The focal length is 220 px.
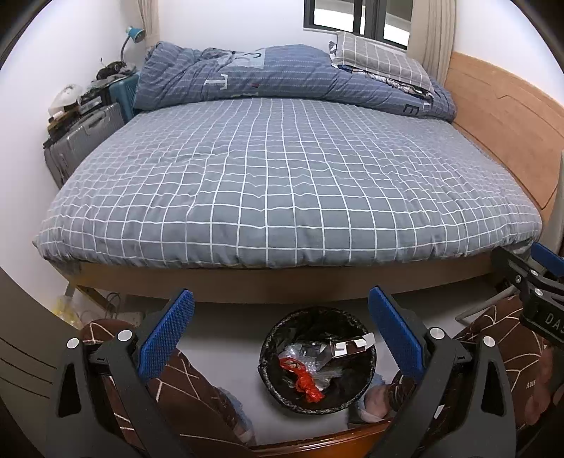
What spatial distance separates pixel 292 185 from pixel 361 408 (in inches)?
25.25

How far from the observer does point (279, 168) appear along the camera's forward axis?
483 millimetres

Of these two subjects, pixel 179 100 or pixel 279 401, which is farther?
pixel 179 100

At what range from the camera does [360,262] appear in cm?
37.3

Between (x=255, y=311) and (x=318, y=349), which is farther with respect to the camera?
(x=255, y=311)

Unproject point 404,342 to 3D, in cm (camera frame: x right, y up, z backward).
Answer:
(5.1, -4.5, -6.9)

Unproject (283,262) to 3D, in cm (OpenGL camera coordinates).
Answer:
(0.6, -5.4, -36.7)

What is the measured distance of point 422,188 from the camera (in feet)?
1.495

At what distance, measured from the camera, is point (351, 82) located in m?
0.896

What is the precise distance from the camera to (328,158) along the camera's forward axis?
520 mm

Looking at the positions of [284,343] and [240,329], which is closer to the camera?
[284,343]

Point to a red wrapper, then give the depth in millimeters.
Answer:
[305,382], 466 millimeters

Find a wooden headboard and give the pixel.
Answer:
(508, 123)

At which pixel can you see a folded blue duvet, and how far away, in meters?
(282,76), 0.879 meters

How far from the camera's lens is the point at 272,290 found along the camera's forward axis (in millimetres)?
484

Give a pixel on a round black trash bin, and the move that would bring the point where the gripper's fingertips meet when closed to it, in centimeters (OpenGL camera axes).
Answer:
[271, 379], offset (-1.8, -30.9, -28.9)

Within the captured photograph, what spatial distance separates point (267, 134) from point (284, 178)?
248 millimetres

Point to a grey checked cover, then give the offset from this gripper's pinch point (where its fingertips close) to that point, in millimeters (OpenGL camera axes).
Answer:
[282, 183], offset (6, 133, -309)

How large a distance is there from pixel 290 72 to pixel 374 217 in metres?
0.921

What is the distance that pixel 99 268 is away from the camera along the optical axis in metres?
0.423

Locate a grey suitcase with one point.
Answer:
(83,141)

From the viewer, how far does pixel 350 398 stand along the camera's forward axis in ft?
1.214

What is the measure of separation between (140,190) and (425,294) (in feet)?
3.667
